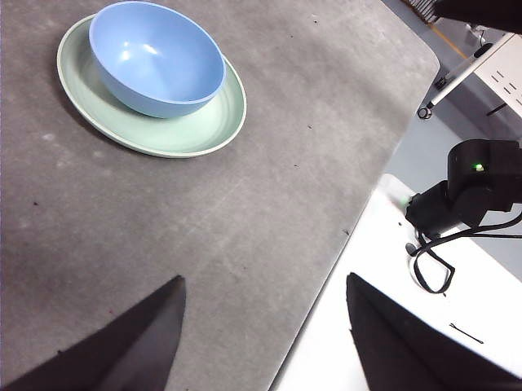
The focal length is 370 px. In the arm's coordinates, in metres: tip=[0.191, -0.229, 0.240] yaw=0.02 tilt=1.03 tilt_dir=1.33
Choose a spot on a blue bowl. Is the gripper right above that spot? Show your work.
Blue bowl: pixel (160, 64)
Spot straight below the gripper: (156, 385)
Offset right in the picture: about -0.057 m
Offset up in the picture: about 0.331 m
Picture right, in the arm's axes = (cos(yaw), sin(yaw)) = (cos(0.02), sin(0.02)) = (1.000, 0.020)
Picture up, in the arm's axes = (-sin(yaw), cos(yaw)) = (-0.020, 1.000)
Move = offset right * picture right + offset up * picture up = -0.057 * (1.000, 0.020) + 0.331 * (-0.020, 1.000) = (-0.064, 0.330) m
Goal = tip + move = (0.191, -0.229) + (-0.064, 0.330) = (0.127, 0.101) m
Distance to move = sqrt((-0.064)^2 + 0.330^2) = 0.336 m
Lined up (within 0.02 m)? 0.336 >= 0.02, so no
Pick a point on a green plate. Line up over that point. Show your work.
Green plate: pixel (198, 133)
Spot straight below the gripper: (156, 385)
Offset right in the picture: about 0.000 m
Offset up in the picture: about 0.253 m
Picture right, in the arm's axes = (cos(yaw), sin(yaw)) = (cos(0.02), sin(0.02)) = (1.000, 0.020)
Picture up, in the arm's axes = (-sin(yaw), cos(yaw)) = (-0.020, 1.000)
Move = offset right * picture right + offset up * picture up = 0.000 * (1.000, 0.020) + 0.253 * (-0.020, 1.000) = (-0.005, 0.253) m
Goal = tip + move = (0.191, -0.229) + (-0.005, 0.253) = (0.186, 0.024) m
Distance to move = sqrt((-0.005)^2 + 0.253^2) = 0.253 m
Lined up before the move (within 0.02 m)? 0.253 >= 0.02, so no
